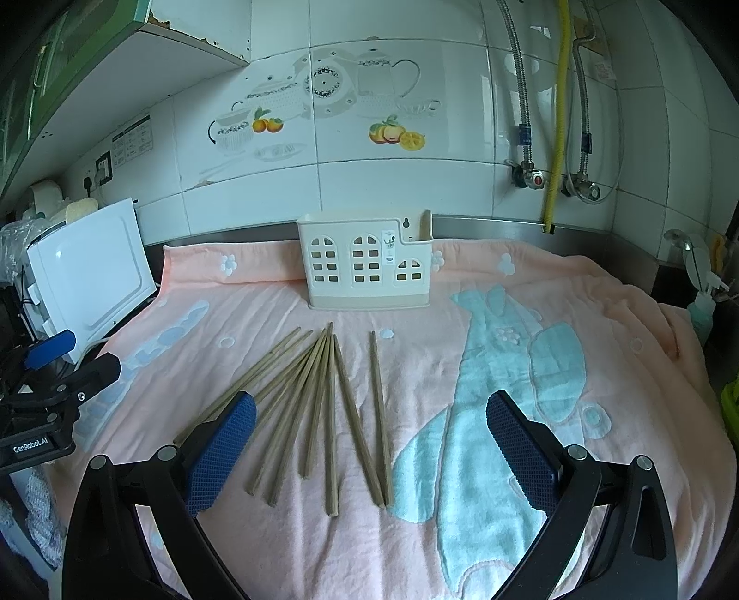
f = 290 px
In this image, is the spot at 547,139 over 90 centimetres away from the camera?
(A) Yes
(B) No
(B) No

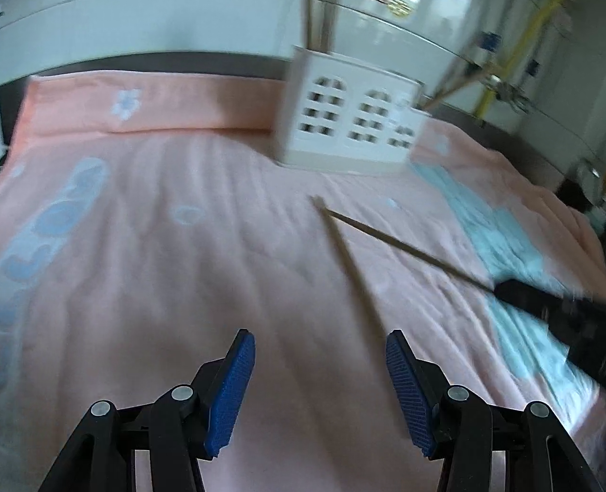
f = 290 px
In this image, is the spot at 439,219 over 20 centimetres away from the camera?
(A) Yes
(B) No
(A) Yes

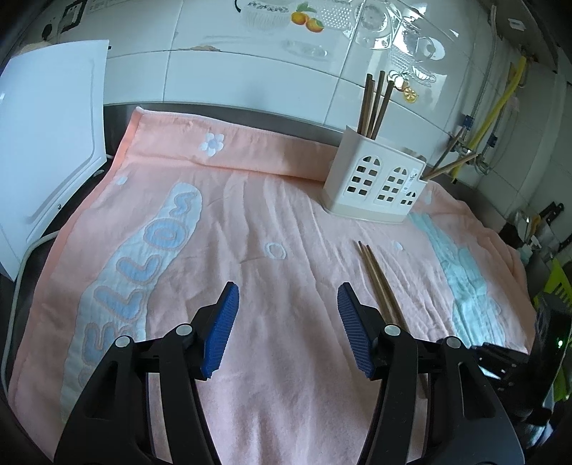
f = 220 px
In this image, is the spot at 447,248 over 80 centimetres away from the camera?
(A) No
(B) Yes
(A) No

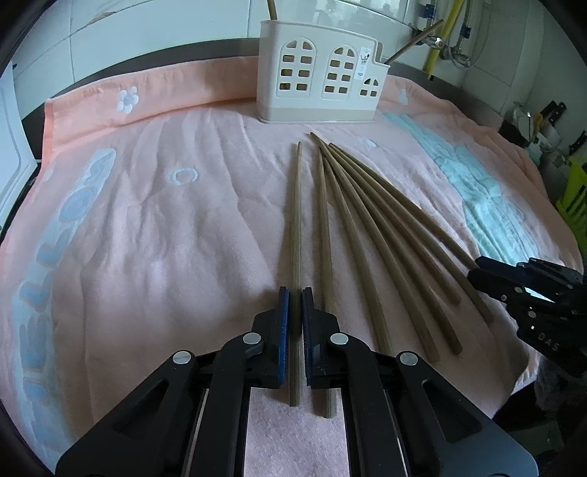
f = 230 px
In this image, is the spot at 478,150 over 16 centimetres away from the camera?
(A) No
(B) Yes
(B) Yes

